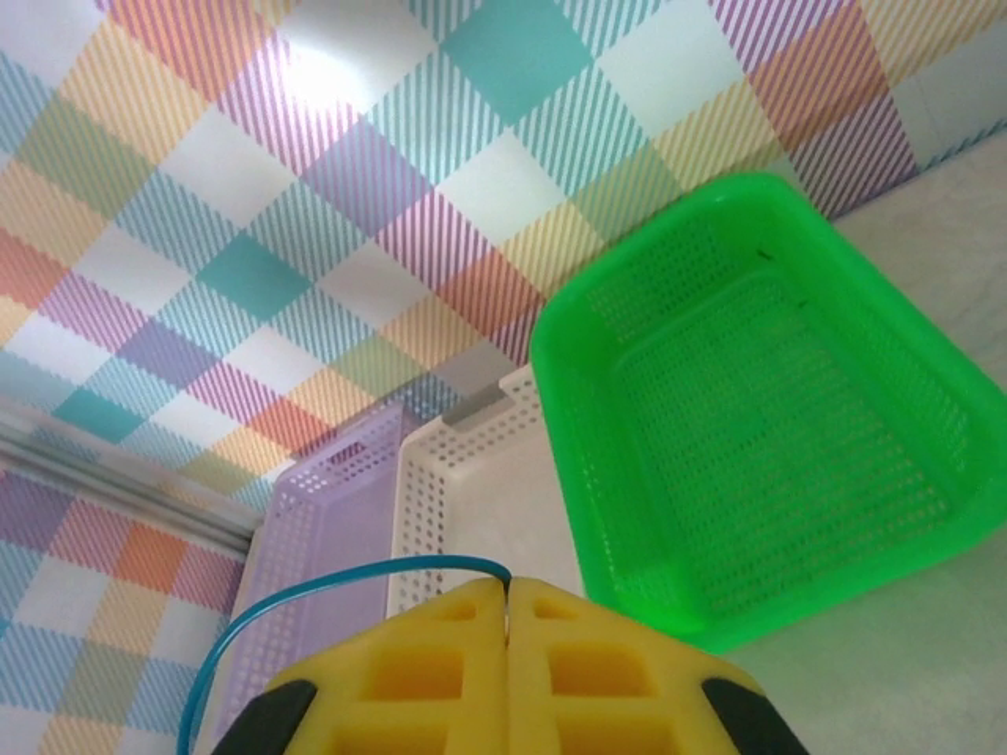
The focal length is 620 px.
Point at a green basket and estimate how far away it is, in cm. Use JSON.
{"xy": [778, 444], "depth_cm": 48.6}
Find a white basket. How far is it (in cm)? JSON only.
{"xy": [477, 488], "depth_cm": 69.4}
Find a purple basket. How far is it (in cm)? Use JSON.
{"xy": [331, 518], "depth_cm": 86.0}
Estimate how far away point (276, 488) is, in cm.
84.0
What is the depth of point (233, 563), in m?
1.02
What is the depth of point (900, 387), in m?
0.42
